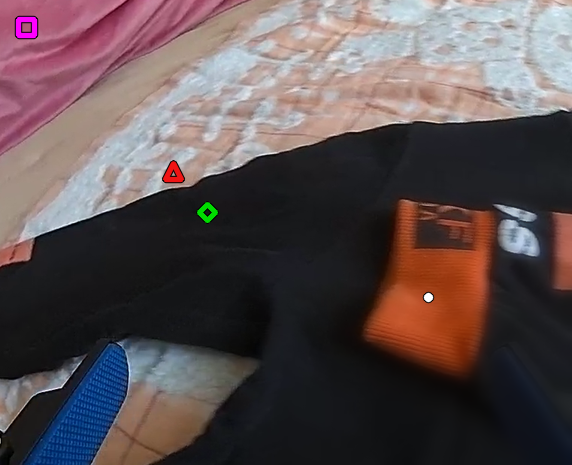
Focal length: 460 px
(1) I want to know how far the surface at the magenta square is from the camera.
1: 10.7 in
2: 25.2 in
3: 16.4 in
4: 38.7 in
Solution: 3
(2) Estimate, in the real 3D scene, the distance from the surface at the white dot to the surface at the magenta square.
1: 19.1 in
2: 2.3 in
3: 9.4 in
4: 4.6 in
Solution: 1
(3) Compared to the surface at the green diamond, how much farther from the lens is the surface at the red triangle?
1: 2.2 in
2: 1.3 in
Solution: 1
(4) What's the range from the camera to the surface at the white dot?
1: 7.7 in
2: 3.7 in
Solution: 1
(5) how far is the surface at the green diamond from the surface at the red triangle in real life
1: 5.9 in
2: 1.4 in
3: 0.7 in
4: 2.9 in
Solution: 4
